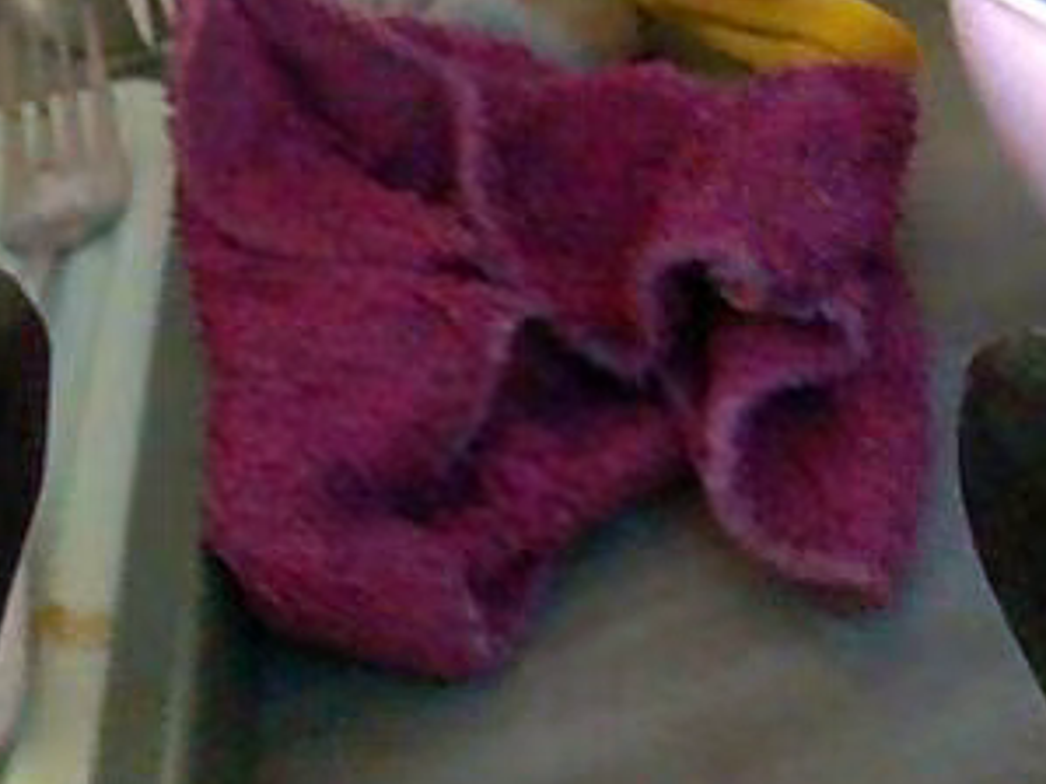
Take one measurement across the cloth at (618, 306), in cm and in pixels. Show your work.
True span ≈ 9.7 cm
Endpoints: (193, 318), (913, 299)
Apparent span = √((913 − 193)² + (318 − 299)²) = 720 px
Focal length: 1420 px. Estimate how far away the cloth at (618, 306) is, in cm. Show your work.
Depth = focal length × true span ÷ apparent span = 1420 × 9.7 ÷ 720 = 19.1 cm
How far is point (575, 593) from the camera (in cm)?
17.7
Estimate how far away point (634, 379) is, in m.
0.186
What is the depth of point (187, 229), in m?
0.207
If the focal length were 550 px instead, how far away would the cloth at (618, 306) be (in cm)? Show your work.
Depth = focal length × true span ÷ apparent span = 550 × 9.7 ÷ 720 = 7.4 cm
